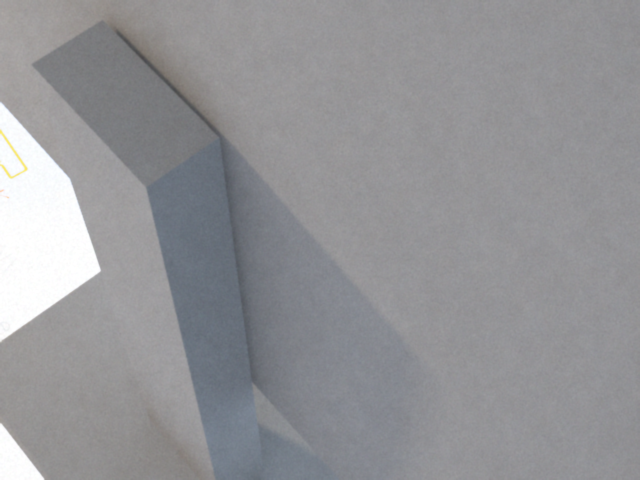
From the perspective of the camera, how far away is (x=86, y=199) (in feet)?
1.316

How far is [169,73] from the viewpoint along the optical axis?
345 mm

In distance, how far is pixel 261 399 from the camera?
590mm

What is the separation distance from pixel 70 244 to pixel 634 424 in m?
0.446

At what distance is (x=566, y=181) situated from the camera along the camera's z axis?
211mm

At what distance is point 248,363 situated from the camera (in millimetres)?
467

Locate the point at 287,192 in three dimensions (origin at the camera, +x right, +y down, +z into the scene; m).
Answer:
(-0.009, -0.013, 0.326)

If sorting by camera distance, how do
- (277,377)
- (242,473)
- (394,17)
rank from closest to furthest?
(394,17) → (277,377) → (242,473)

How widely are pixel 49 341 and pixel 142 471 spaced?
84 millimetres

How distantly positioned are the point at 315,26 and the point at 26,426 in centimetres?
38.2

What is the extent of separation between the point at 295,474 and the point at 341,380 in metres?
0.194

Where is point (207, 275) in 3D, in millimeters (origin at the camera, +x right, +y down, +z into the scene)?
(-36, 11, 392)

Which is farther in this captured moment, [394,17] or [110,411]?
[110,411]

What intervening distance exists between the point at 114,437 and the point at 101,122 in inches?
10.74

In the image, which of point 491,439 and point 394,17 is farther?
point 491,439

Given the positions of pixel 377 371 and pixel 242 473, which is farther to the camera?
pixel 242 473

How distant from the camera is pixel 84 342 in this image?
606 millimetres

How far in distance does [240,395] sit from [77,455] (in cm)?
12.9

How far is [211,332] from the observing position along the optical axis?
425mm

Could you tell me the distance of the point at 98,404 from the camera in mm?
589

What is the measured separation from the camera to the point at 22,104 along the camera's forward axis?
0.525 m

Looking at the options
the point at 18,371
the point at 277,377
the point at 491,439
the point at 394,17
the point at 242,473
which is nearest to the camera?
the point at 394,17

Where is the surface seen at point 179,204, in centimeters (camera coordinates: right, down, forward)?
(-4.0, -1.0, 34.9)
